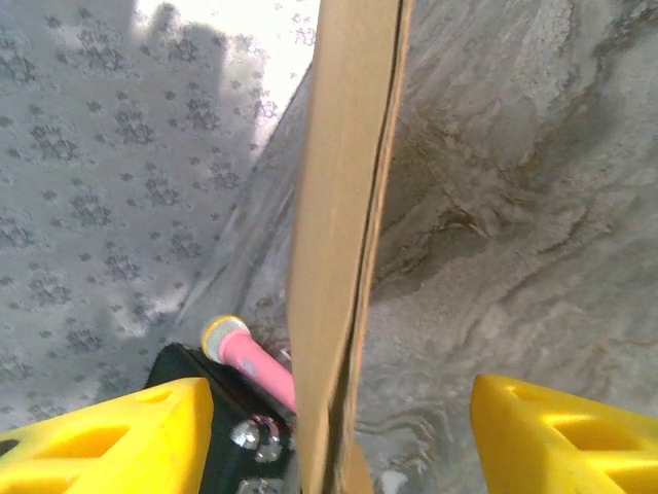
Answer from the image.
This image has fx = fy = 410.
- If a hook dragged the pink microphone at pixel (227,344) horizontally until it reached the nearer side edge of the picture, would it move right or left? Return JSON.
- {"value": "left"}
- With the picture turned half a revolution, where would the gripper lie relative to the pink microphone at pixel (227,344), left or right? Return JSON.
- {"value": "left"}
